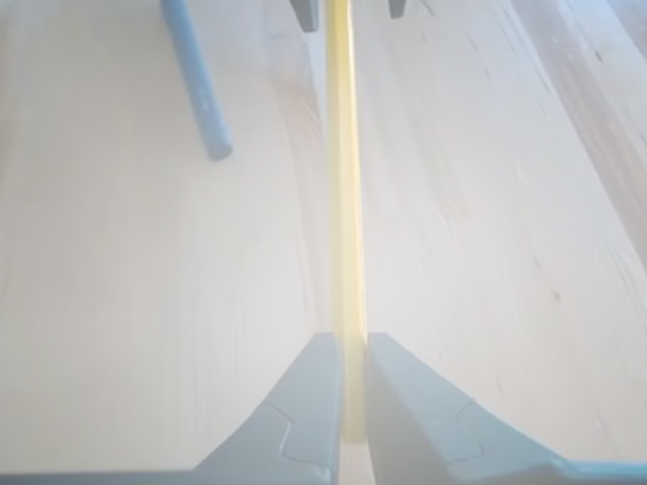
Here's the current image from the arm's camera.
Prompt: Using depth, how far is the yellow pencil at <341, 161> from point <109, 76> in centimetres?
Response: 9.8 centimeters

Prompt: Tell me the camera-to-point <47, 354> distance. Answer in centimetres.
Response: 12.2 centimeters

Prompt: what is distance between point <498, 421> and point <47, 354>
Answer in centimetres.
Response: 10.1 centimeters

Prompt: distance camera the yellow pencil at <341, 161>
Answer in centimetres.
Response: 11.9 centimeters

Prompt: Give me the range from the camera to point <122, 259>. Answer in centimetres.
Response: 13.8 centimeters

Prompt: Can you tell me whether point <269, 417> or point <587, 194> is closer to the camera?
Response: point <269, 417>

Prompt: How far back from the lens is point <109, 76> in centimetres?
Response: 17.4 centimeters

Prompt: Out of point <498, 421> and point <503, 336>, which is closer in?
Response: point <498, 421>

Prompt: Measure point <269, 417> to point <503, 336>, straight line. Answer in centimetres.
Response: 8.8 centimeters

